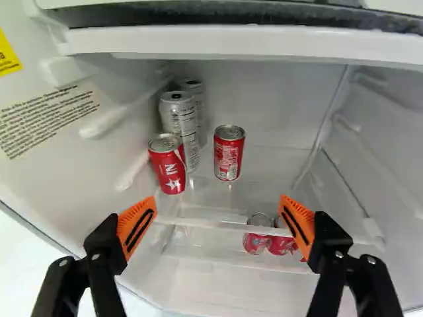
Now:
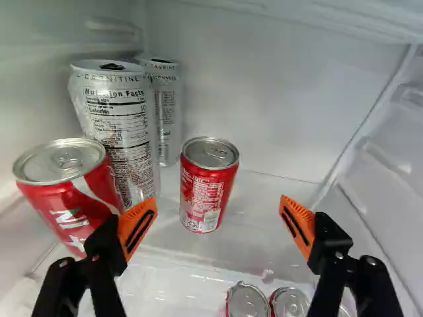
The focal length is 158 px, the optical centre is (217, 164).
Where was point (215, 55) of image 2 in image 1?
[223, 72]
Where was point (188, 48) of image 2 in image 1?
[206, 70]
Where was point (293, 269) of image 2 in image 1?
hidden
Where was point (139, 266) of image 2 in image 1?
[188, 217]
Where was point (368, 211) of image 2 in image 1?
[339, 162]
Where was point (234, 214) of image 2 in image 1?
[249, 181]
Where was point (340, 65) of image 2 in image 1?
[307, 65]
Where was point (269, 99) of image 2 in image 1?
[263, 94]
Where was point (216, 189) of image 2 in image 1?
[234, 151]
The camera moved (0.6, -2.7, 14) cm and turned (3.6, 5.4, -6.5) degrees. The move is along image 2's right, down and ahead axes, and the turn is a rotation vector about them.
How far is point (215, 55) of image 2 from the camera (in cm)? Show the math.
Match in image 1: (223, 72)
Lens distortion: small
Without the rotation = (223, 72) rotated by (-3.6, -5.4, 6.5) degrees = (218, 85)
Shift in y = 85 − 55 = 30 px
Pixels from centre = 85 − 164 = -79 px
Depth = (focal length × move down − pixels from centre × move ahead) ÷ shift = (158 × (-2.7) − (-79) × 14) ÷ 30 = (-426.6 − (-1106)) ÷ 30 = 679.4 ÷ 30 = 22.6 cm
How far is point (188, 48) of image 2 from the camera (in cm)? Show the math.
Match in image 1: (206, 70)
Lens distortion: small
Without the rotation = (206, 70) rotated by (-3.6, -5.4, 6.5) degrees = (202, 81)
Shift in y = 81 − 48 = 33 px
Pixels from centre = 81 − 164 = -83 px
Depth = (focal length × move down − pixels from centre × move ahead) ÷ shift = (158 × (-2.7) − (-83) × 14) ÷ 33 = (-426.6 − (-1162)) ÷ 33 = 735.4 ÷ 33 = 22.3 cm
